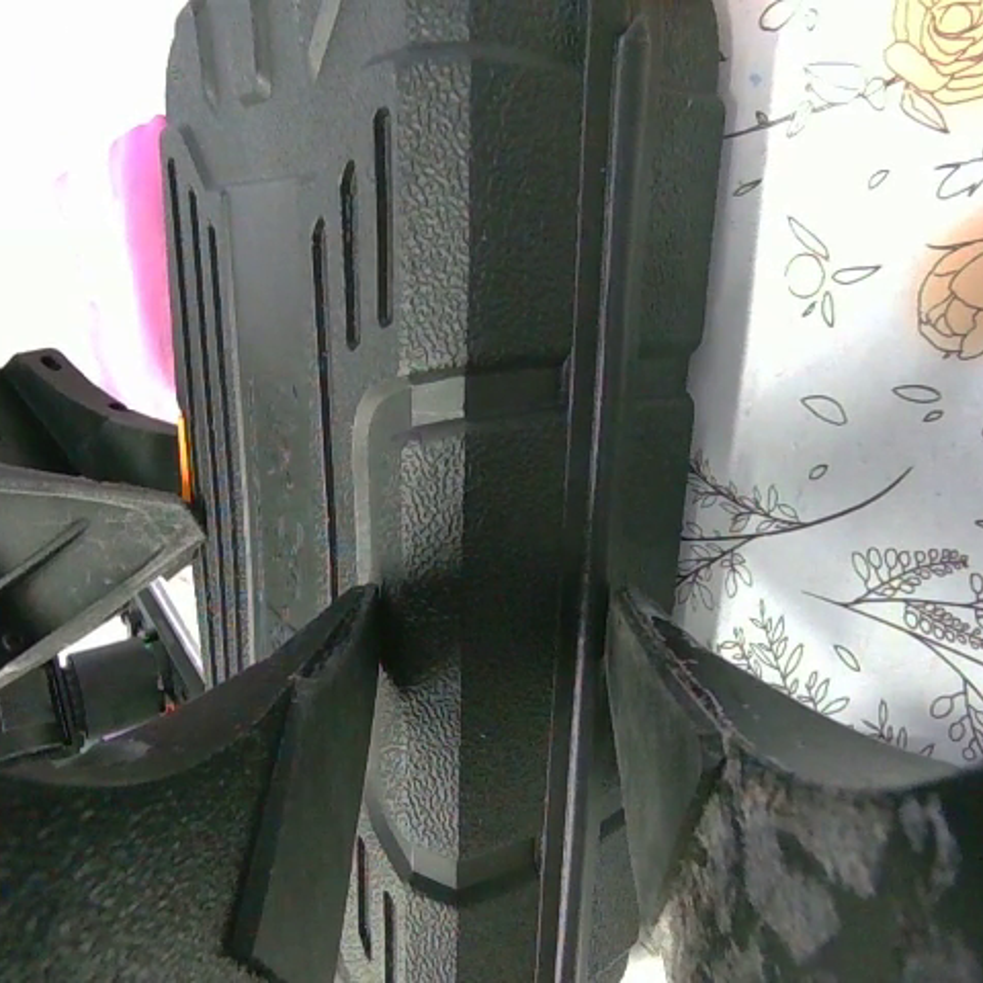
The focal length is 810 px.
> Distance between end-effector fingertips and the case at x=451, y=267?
roughly 6.3 cm
